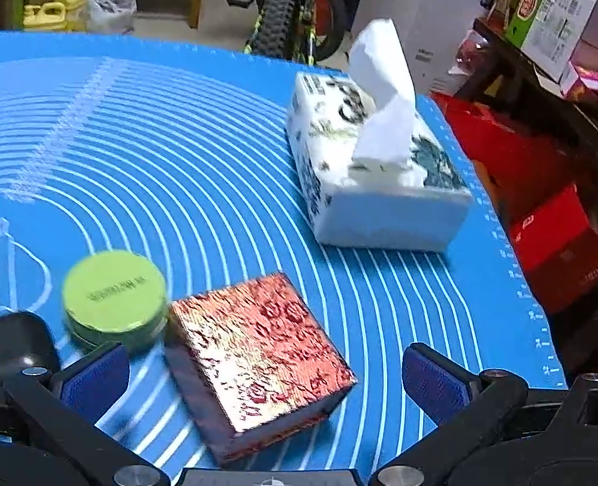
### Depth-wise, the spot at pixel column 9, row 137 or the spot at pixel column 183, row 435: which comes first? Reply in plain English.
The spot at pixel column 183, row 435 sits closer.

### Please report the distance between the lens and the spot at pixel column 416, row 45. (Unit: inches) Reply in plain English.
The depth is 49.1 inches.

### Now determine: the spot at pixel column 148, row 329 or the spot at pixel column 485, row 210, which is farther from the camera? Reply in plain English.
I'd go with the spot at pixel column 485, row 210.

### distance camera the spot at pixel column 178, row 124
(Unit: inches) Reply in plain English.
About 12.8 inches from the camera.

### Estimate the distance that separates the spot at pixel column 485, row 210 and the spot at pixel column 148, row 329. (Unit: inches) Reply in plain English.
The distance is about 10.9 inches.

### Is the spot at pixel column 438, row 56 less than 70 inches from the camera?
Yes

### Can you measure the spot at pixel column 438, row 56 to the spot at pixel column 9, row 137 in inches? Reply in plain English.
Looks like 49.7 inches.

